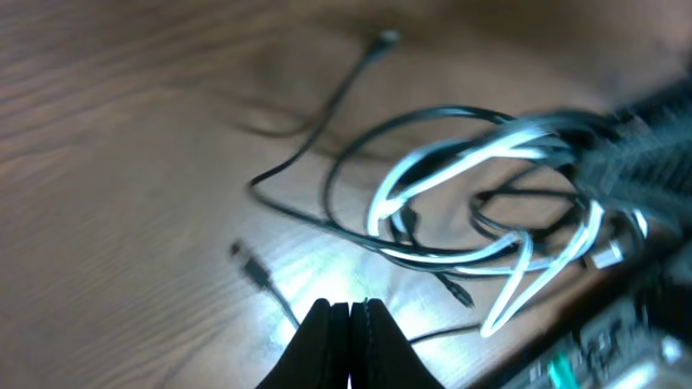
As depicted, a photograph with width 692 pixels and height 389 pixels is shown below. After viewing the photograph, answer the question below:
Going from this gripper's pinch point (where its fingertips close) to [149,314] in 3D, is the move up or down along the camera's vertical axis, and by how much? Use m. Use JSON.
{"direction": "down", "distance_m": 0.064}

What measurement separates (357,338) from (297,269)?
23.4 centimetres

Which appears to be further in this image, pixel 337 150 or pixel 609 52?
pixel 609 52

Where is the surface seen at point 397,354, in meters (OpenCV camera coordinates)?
(0.009, 0.030, 0.065)

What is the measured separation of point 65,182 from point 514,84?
0.397m

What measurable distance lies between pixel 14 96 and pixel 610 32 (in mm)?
534

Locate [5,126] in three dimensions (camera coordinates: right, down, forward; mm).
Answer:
(-250, -50, 253)

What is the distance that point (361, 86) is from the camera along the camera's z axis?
30.8 cm

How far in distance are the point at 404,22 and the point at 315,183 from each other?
0.164m

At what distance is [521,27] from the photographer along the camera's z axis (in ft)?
1.106

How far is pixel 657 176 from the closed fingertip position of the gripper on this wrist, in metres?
0.142

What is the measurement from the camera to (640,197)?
145 mm

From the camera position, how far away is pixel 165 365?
11.43 inches

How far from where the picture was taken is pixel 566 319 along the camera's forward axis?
0.375 meters

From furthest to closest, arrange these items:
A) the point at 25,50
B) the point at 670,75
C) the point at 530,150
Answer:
the point at 670,75
the point at 25,50
the point at 530,150

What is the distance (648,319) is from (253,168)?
0.413 metres

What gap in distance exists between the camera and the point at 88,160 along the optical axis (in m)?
0.266

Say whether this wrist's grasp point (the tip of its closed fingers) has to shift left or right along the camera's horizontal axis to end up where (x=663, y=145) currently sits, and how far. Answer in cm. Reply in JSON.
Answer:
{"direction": "right", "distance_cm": 11.8}

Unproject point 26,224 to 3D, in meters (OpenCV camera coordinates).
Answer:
(-0.242, 0.022, 0.260)

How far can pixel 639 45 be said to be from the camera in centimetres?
36.9

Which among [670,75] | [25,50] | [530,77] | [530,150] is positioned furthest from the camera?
[670,75]

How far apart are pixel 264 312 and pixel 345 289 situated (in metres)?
0.074

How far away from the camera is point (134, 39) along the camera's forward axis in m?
0.267

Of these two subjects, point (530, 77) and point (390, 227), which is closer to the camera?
point (390, 227)

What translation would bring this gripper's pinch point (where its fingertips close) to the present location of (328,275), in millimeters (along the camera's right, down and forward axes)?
(-18, 38, 219)

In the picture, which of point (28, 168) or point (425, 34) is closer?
point (28, 168)

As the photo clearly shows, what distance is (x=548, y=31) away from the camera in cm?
34.4
